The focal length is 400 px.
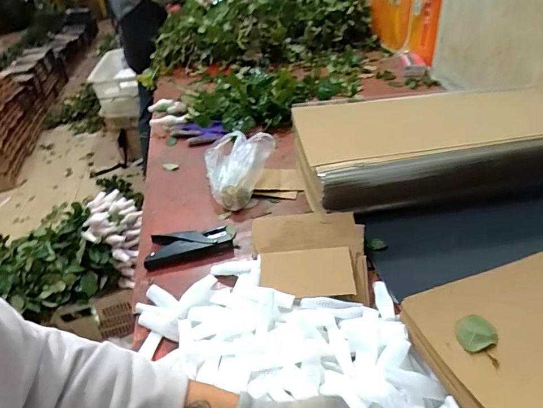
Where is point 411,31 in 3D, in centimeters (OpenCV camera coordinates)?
(58.4, -72.1, 168.5)

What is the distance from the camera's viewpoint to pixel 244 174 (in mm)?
873

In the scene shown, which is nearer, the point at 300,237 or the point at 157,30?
the point at 300,237

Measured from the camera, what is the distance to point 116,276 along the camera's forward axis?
4.370 ft

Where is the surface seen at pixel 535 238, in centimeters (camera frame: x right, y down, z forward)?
(46.7, 6.0, 71.2)

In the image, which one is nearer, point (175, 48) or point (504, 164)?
point (504, 164)

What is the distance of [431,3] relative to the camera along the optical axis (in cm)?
146.1

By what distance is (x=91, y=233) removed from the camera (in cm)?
130.3

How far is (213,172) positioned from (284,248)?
28.7 cm

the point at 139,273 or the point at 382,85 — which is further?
the point at 382,85

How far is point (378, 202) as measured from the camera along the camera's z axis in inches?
29.71

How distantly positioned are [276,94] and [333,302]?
0.739 metres

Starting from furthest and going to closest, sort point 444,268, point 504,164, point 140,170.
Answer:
point 140,170
point 504,164
point 444,268

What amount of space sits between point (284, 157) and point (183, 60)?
0.954 meters

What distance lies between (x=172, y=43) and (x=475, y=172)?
4.784 ft

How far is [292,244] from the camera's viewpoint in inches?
25.71

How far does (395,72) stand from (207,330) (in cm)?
124.8

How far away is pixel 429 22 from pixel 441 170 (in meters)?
0.955

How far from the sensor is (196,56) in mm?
1757

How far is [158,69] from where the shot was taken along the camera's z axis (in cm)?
171.6

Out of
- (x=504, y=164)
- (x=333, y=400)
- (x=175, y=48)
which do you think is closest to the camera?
(x=333, y=400)

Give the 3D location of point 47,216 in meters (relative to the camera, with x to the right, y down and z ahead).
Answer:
(-1.422, 0.077, 2.554)

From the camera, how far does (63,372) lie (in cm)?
33.0
